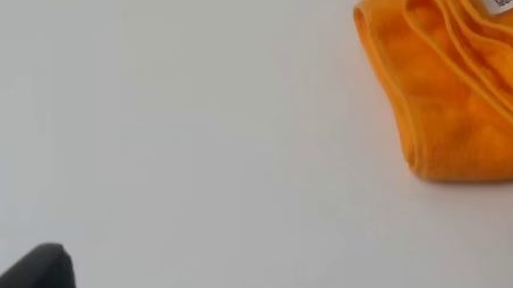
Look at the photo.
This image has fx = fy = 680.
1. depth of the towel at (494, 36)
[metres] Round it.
The towel at (494, 36) sits about 0.43 m away.
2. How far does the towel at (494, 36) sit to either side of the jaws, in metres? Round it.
Close to 0.14 m to the right.
